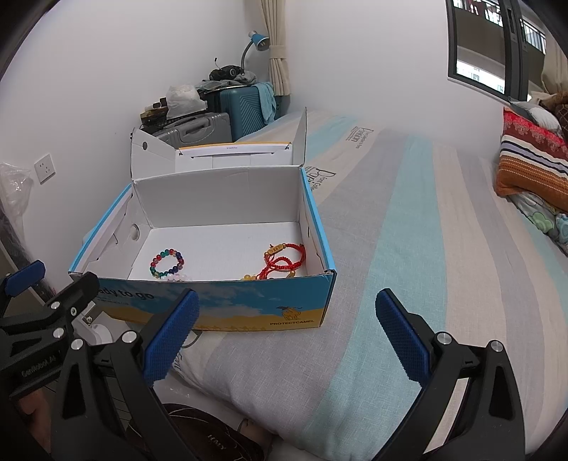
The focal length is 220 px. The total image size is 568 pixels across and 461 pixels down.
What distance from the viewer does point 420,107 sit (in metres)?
0.897

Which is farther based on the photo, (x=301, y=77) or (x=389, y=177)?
(x=301, y=77)

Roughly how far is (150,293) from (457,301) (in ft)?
1.420

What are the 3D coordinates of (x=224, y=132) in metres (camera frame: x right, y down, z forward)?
(-0.309, -0.472, 0.942)

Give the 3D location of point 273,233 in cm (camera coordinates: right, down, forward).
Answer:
(-3.0, 0.4, 40.4)

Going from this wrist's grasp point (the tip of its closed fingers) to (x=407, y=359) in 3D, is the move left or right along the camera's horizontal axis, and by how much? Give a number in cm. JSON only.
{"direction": "right", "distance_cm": 4.5}

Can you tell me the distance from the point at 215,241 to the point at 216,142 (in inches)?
28.12

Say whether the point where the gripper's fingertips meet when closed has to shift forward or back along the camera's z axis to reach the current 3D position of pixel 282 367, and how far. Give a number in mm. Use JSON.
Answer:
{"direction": "forward", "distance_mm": 94}

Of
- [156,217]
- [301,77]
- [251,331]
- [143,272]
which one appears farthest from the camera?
[301,77]

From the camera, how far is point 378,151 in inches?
32.39

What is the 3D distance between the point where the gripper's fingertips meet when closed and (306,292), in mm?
80

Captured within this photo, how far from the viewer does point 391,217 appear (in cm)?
45.5

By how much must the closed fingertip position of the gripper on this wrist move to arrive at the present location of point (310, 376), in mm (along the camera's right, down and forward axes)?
(24, 133, 84)

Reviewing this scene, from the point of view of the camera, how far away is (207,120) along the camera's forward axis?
836 mm

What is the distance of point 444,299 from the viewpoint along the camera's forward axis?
0.274m

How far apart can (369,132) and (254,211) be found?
873 mm

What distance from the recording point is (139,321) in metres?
0.246

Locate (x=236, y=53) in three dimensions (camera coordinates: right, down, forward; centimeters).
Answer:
(-33.6, -113.6, 102.8)

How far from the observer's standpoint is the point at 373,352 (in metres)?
0.230

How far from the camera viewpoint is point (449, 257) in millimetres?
347

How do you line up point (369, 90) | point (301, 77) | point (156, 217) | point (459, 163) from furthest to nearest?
1. point (301, 77)
2. point (369, 90)
3. point (459, 163)
4. point (156, 217)

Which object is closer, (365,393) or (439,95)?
(365,393)

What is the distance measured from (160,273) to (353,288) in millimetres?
308

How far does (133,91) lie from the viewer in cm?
64.3

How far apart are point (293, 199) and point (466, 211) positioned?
0.532 meters

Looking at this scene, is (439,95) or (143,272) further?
(439,95)

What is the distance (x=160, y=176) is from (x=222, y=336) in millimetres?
294
